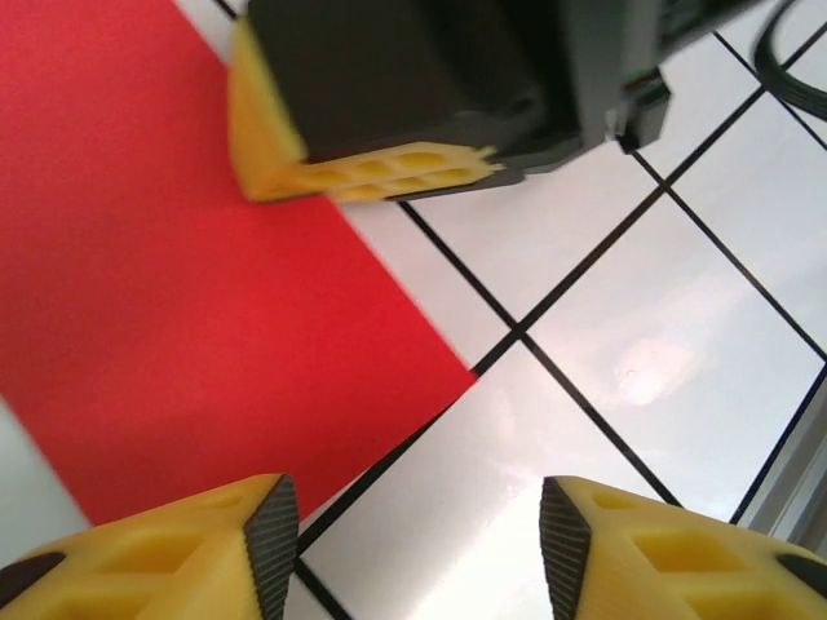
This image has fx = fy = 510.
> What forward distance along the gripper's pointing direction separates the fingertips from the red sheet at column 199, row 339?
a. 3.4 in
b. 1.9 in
b. 1.9 in
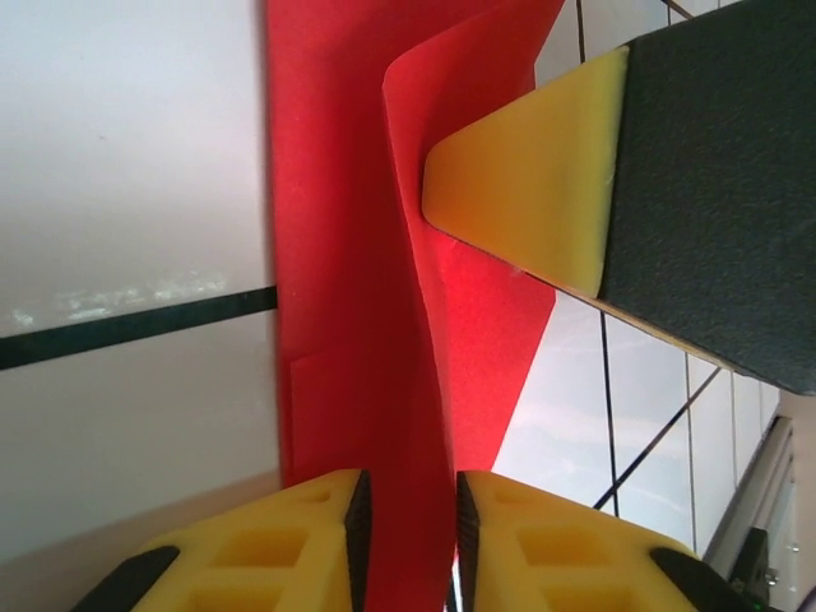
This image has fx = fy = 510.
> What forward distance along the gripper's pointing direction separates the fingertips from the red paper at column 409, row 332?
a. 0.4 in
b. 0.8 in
b. 0.8 in
